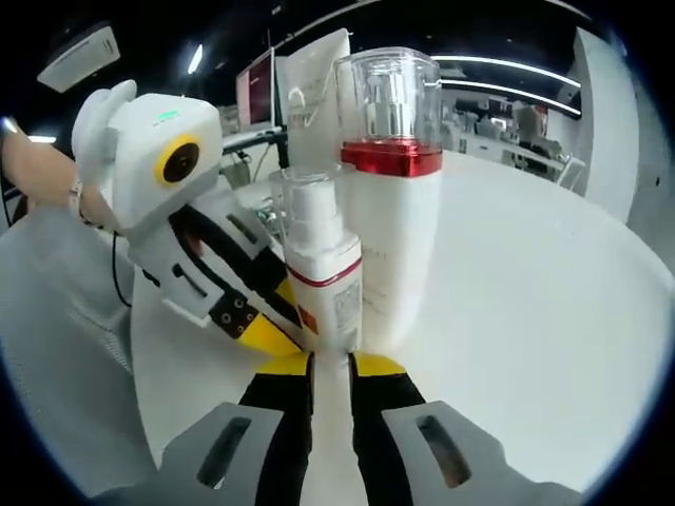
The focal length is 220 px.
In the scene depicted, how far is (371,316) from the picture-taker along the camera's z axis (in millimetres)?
118

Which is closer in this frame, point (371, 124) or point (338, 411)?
point (371, 124)

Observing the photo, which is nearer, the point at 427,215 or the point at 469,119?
the point at 427,215

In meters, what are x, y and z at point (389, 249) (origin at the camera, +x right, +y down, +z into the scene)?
(0.024, -0.002, 0.092)

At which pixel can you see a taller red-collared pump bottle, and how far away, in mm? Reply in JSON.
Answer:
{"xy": [392, 200], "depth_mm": 79}

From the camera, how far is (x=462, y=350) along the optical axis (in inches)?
5.20

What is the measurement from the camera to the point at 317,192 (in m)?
0.07

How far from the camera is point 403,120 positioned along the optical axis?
0.07 meters

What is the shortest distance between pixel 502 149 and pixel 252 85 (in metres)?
2.12

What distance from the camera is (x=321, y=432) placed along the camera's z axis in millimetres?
98

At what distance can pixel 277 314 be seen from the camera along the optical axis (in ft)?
0.46

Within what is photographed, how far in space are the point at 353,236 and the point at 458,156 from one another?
37.15 inches

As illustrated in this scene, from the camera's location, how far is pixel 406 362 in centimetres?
13.4

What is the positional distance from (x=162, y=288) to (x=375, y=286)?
0.12 meters

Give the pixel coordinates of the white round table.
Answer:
[527,316]

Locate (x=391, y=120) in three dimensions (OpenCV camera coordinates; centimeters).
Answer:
(2.2, -5.0, 7.1)

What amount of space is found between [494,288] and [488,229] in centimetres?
13.5

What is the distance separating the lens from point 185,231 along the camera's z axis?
0.395 feet

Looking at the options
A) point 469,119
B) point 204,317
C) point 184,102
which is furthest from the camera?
point 469,119
